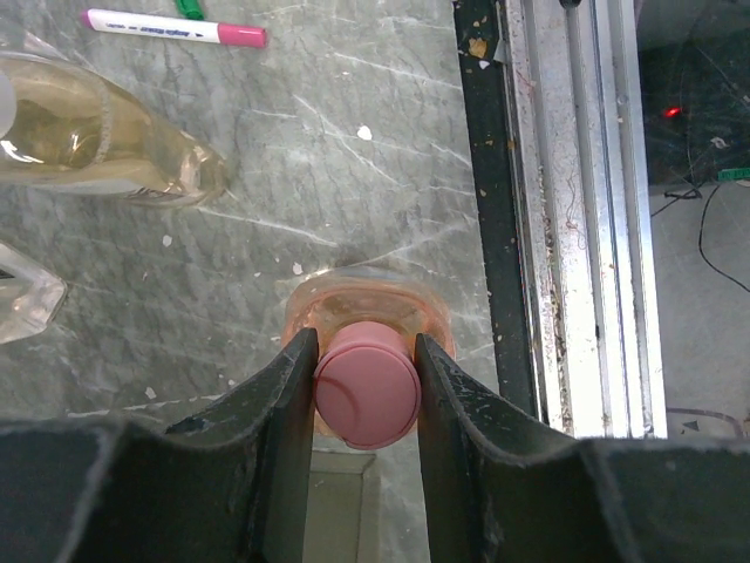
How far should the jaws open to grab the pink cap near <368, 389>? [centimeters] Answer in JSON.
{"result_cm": 2.8}
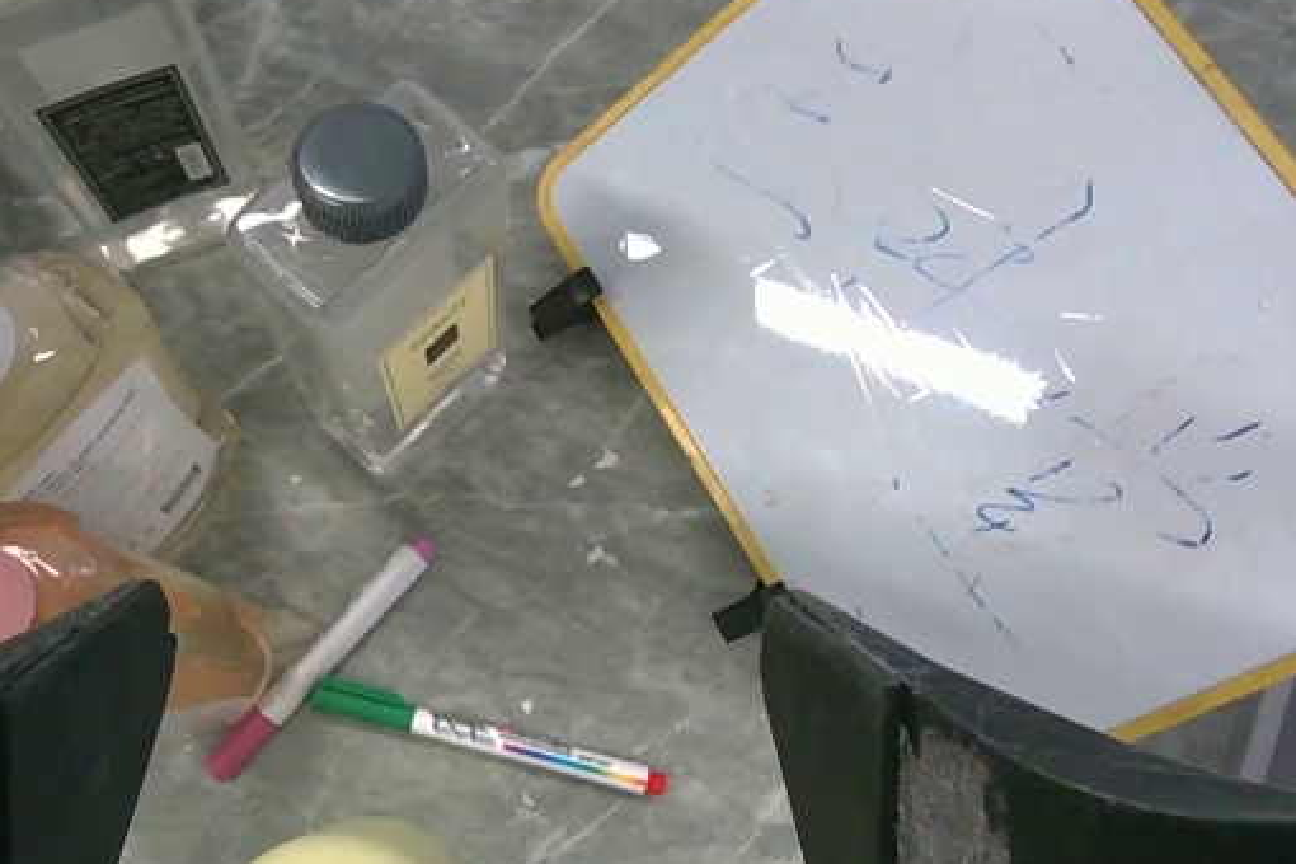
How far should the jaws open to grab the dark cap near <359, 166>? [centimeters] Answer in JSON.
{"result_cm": 3.5}
